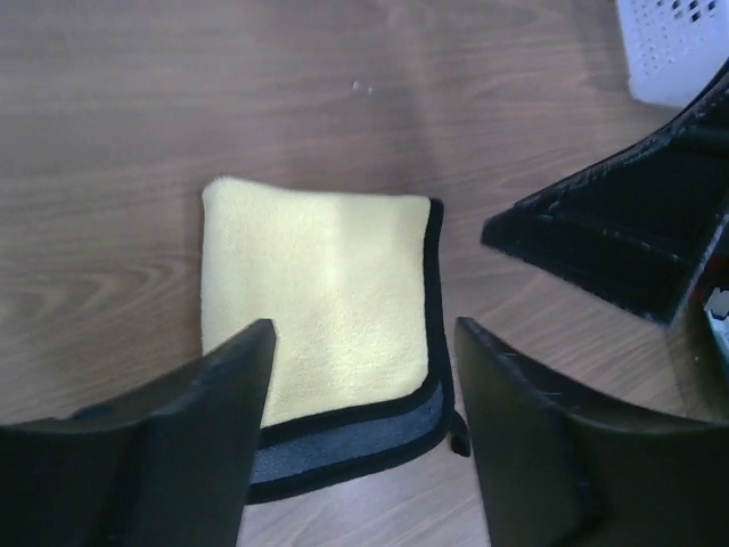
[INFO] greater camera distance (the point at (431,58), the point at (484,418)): point at (431,58)
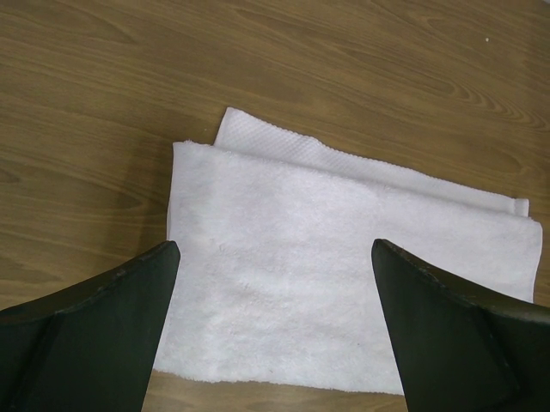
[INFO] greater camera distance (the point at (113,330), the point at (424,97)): point at (424,97)
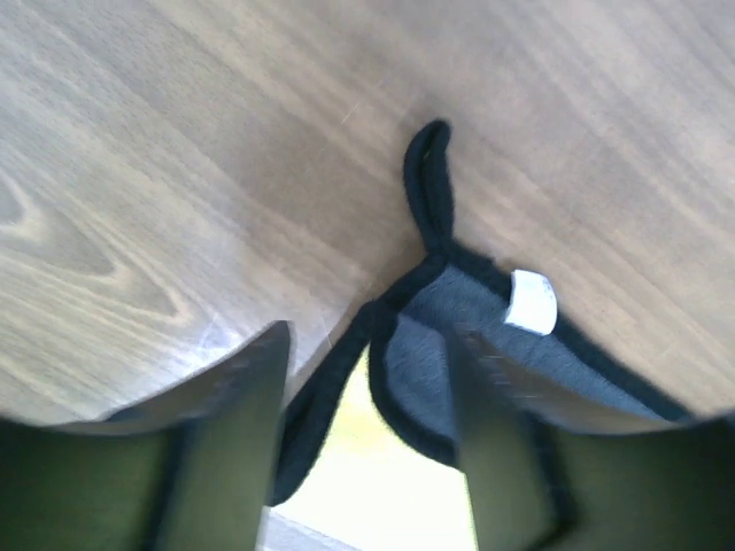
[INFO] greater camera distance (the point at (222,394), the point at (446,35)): point at (446,35)
